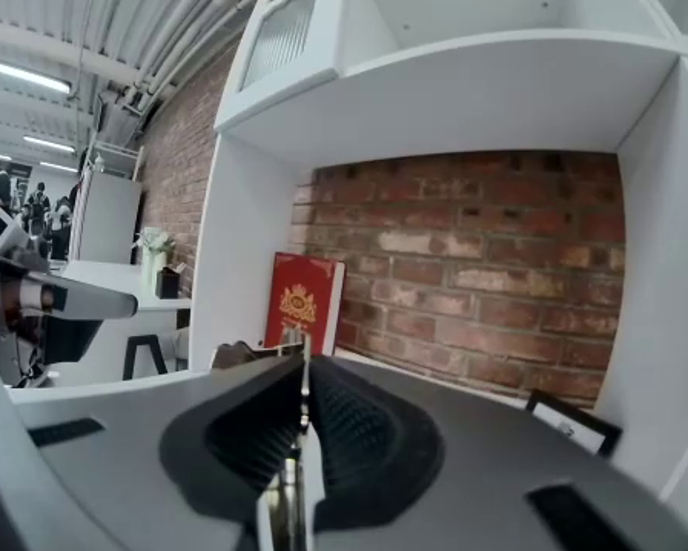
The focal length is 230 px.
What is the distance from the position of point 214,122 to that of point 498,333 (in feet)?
5.01

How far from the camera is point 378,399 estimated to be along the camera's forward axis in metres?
0.08

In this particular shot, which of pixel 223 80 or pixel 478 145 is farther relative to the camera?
pixel 223 80

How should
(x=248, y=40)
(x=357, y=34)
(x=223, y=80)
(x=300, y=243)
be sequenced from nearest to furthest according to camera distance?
1. (x=357, y=34)
2. (x=248, y=40)
3. (x=300, y=243)
4. (x=223, y=80)

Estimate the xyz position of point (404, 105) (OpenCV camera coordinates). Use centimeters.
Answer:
(9.2, -23.3, 26.7)

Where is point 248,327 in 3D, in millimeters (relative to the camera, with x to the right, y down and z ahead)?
(-226, 130, 523)

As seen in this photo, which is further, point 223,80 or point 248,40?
point 223,80

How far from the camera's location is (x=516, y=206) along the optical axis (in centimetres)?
38.7

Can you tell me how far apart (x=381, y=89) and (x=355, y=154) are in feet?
0.69

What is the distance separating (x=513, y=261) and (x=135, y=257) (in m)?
2.57

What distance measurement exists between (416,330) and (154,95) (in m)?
3.04

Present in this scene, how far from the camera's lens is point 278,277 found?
51.5cm

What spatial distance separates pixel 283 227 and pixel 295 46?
1.332 ft

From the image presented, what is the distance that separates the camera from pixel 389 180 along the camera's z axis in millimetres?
517

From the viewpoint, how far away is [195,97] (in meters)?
1.20

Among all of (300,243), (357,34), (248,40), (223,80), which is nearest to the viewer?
(357,34)

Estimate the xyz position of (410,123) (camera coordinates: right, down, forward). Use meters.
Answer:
(0.112, -0.234, 0.312)

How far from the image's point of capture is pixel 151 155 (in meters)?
1.70

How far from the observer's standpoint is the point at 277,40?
0.913 feet

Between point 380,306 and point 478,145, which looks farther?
point 380,306

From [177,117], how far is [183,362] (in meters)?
1.95

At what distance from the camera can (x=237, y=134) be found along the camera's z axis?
1.234ft

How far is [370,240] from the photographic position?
54.7 cm
